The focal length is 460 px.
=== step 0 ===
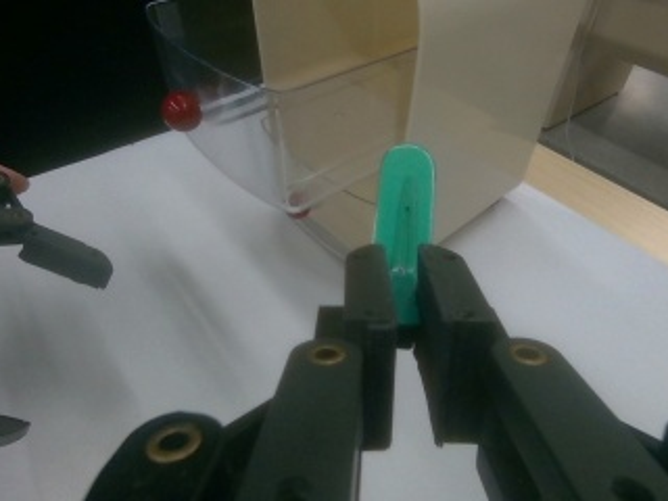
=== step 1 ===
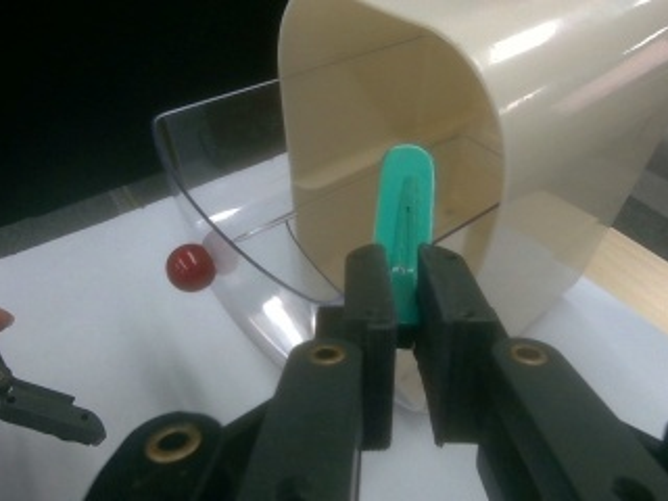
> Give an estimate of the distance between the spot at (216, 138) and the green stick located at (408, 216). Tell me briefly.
~11.0 cm
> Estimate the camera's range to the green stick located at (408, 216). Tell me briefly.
The green stick located at (408, 216) sits about 12.3 cm away.
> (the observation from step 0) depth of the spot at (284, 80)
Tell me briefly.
28.8 cm from the camera.
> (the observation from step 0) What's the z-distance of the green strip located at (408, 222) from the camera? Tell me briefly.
Its depth is about 12.4 cm.
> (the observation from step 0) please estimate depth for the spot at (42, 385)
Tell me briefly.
Somewhere near 27.1 cm.
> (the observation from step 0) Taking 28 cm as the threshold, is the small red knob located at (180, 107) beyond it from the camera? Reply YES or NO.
NO
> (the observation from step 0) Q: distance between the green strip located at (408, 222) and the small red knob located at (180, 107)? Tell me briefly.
Straight line: 12.4 cm.
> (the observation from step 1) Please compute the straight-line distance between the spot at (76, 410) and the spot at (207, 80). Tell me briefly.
My estimate is 134.5 cm.
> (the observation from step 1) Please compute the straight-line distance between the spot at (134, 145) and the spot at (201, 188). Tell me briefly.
About 133.5 cm apart.
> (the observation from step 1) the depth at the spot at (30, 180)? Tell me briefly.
About 131.0 cm.
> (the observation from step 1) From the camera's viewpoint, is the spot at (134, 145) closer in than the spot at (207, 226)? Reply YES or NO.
NO
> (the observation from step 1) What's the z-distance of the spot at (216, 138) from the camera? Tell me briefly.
19.8 cm from the camera.
